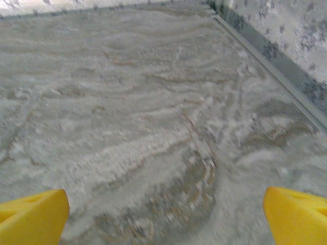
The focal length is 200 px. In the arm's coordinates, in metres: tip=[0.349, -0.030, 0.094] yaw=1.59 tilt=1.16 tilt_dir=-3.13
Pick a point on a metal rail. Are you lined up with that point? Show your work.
Metal rail: pixel (270, 65)
Spot straight below the gripper: (165, 235)
Offset right in the image: about 0.161 m
Offset up in the image: about 0.222 m
Image right, in the arm's axes = (cos(yaw), sin(yaw)) = (cos(1.59), sin(1.59)) = (-0.019, 1.000)
Image up, in the arm's axes = (-sin(yaw), cos(yaw)) = (-1.000, -0.019)
Move = offset right * image right + offset up * image up = 0.161 * (-0.019, 1.000) + 0.222 * (-1.000, -0.019) = (-0.225, 0.157) m
Goal = tip + move = (0.349, -0.030) + (-0.225, 0.157) = (0.124, 0.127) m
Distance to move = sqrt((-0.225)^2 + 0.157^2) = 0.274 m
Lined up (within 0.02 m)? 0.274 >= 0.02, so no
